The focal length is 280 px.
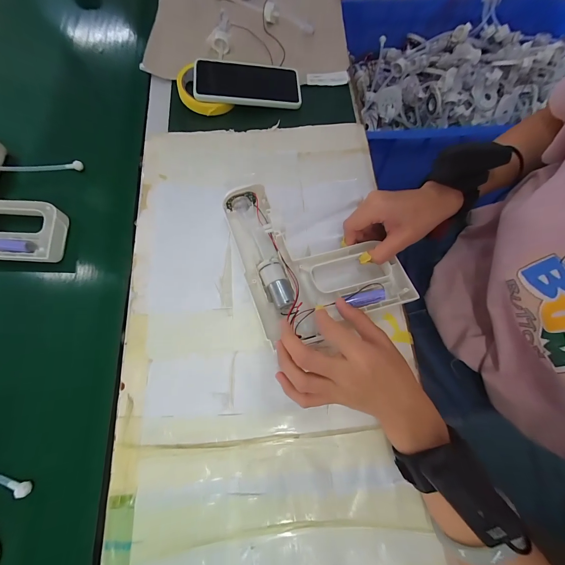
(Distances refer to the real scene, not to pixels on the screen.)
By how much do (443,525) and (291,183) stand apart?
0.418 metres

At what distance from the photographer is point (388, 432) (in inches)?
10.38

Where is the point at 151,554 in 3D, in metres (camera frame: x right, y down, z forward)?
(-0.122, 0.253, 0.259)

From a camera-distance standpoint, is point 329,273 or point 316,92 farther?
point 316,92

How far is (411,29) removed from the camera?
2.099 ft

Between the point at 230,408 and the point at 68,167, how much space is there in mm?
435

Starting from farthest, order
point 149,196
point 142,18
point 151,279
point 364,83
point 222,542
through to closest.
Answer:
point 142,18
point 364,83
point 149,196
point 151,279
point 222,542

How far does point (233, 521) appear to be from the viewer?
0.271m

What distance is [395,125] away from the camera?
0.625m

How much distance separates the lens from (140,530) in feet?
0.873

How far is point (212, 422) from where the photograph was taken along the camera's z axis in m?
0.301

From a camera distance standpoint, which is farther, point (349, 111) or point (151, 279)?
point (349, 111)

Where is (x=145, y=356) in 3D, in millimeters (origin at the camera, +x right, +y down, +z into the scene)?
(-160, 86, 325)

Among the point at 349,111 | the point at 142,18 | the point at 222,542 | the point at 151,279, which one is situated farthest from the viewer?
the point at 142,18

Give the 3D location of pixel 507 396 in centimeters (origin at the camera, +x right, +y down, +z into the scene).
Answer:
(27.1, 13.8, 33.6)

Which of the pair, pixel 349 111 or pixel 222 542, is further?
pixel 349 111

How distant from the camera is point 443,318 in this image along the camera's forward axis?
15.47 inches

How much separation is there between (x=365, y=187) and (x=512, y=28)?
61.8 centimetres

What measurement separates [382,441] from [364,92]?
25.26 inches

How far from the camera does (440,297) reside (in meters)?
0.403

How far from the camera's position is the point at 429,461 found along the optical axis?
0.724 feet

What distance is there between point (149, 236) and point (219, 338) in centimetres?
17.4

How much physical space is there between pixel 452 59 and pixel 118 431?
2.819 ft
